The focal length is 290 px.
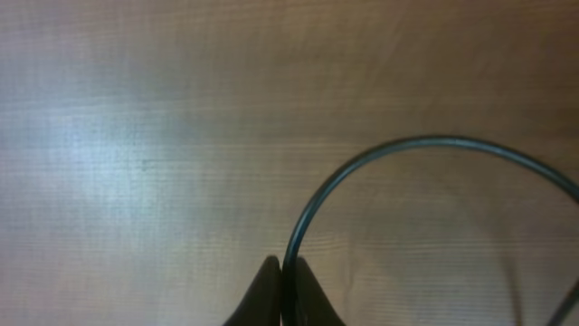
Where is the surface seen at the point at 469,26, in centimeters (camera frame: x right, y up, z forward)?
(9.5, 7.0, 15.0)

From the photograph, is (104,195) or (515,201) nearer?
(515,201)

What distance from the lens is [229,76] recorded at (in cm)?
16.4

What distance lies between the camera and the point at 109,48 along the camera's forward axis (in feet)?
0.567

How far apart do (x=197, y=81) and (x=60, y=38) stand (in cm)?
9.3

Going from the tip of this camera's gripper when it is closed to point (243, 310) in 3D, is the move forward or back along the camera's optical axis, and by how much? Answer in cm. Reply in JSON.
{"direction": "back", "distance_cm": 3.5}

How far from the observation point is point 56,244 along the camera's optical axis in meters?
0.171

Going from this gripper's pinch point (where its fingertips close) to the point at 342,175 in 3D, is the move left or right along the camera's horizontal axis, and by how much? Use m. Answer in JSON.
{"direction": "right", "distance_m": 0.029}

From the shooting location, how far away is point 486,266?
144mm

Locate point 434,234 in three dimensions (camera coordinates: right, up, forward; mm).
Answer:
(75, -36, 148)

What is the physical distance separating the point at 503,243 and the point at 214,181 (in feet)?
0.496

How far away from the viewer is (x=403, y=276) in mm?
149

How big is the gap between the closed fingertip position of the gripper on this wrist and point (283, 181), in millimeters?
67

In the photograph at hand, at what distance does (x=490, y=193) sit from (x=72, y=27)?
9.98 inches

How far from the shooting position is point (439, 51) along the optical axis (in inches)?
5.96

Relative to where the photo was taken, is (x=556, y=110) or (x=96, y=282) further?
(x=96, y=282)

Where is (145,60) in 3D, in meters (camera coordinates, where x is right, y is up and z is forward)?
(-0.082, 0.059, 0.170)

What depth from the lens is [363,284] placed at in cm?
15.1

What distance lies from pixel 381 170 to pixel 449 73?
61 millimetres

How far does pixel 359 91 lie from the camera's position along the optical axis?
15.5 cm

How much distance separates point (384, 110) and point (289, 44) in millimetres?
62

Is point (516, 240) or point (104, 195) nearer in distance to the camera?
point (516, 240)

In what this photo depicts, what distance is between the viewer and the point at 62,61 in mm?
176

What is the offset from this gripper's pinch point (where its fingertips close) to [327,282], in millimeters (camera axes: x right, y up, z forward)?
(22, -28, 58)

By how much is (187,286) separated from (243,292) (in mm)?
32
